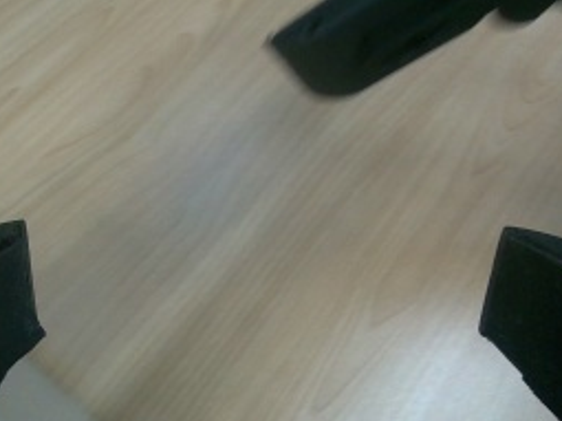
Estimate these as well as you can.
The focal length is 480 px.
The real-world distance between the surface at (146, 406) and the surface at (325, 20) is approximately 8.5 inches.
The distance from the camera to the surface at (325, 20) is 4.1 inches.
A straight line from the surface at (543, 1) to the surface at (14, 197) would be 11.3 inches long.
From the lens, the surface at (95, 314) is about 10.2 inches away.
The z-distance from the camera to the surface at (247, 402) is 9.9 inches.
